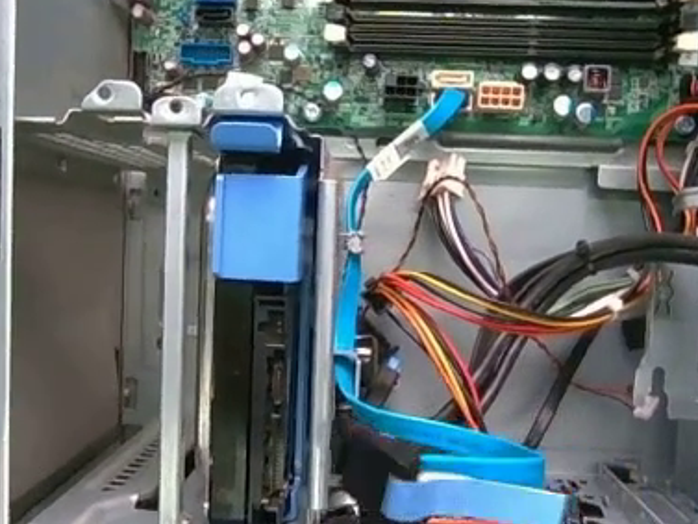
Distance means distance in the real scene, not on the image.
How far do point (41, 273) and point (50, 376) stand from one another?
36 millimetres

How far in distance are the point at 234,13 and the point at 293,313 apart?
177mm

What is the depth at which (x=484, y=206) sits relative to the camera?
0.327 metres

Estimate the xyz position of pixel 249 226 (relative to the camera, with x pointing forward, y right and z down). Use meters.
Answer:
(0.180, -0.025, -0.009)

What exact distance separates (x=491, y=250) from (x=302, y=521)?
0.167 m

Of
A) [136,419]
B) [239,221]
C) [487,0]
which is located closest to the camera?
[239,221]

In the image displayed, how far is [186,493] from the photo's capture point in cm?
20.3

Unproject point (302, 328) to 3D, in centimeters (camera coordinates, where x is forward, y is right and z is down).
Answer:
(19.3, -1.2, 1.8)

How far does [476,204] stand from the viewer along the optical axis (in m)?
0.324

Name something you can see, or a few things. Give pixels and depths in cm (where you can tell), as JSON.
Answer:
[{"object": "disk", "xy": [256, 365], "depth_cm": 18.6}, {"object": "blue connector", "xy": [478, 500]}, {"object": "blue flat data cable", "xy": [349, 313]}]

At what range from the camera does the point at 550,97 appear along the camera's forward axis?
1.033 feet

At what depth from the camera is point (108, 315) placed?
1.019ft

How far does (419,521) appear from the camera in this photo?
153 millimetres

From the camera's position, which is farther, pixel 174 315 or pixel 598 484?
pixel 598 484

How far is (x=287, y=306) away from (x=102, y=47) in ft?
0.543

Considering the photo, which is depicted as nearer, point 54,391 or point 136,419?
point 54,391

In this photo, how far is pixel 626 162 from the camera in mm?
323

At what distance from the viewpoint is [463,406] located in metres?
0.281
